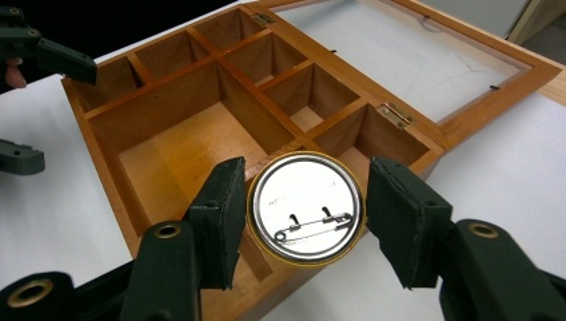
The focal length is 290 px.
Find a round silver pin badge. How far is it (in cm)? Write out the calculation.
Position in the image: (305, 206)
Edges: (248, 209), (363, 209)
Span in pixels = 363 - 248 = 115 px
Physical span ≈ 3.6 cm
Distance = focal length * physical span / span in pixels = 290 * 3.6 / 115 = 9.1 cm
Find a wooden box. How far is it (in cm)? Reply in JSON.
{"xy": [234, 88], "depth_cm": 25.6}
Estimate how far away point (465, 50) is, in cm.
30.7
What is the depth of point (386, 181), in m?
0.083
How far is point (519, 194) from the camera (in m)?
0.221
